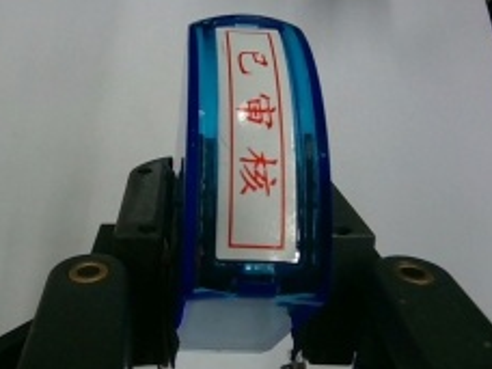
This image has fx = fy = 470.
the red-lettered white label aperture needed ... 1 cm.
